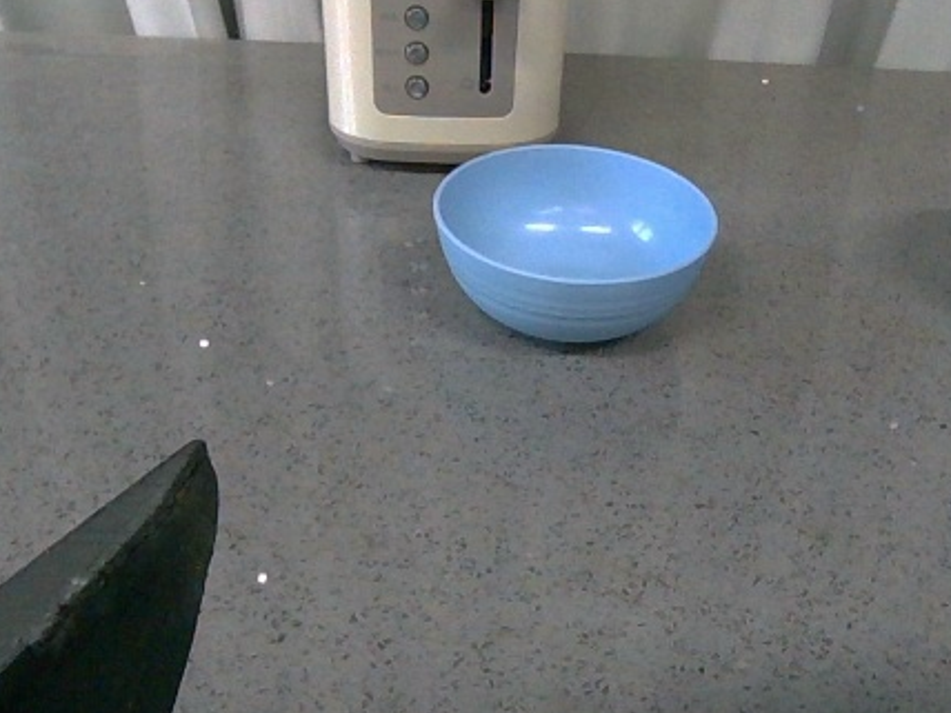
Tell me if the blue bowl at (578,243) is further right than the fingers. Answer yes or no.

Yes.

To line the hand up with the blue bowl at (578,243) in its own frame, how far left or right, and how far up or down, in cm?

Shift 3.7 cm to the right and 15.1 cm down.

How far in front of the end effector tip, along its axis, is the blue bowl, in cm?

Still 35.3 cm.

